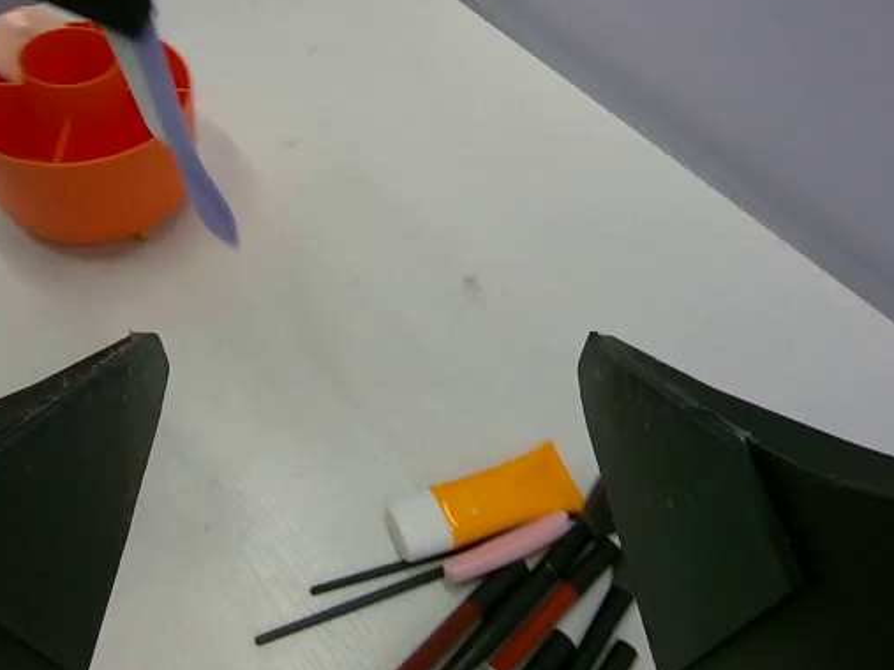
[request] Passing an item from the spot of the pale pink stick located at (519, 547) to the spot of the pale pink puff located at (20, 36), which image direction does it move: right or left?
[reply] Left.
[request] If the pale pink puff located at (20, 36) and the pale pink stick located at (519, 547) swapped places, which one would move leftward in the picture, the pale pink puff located at (20, 36) or the pale pink stick located at (519, 547)?
[reply] The pale pink stick.
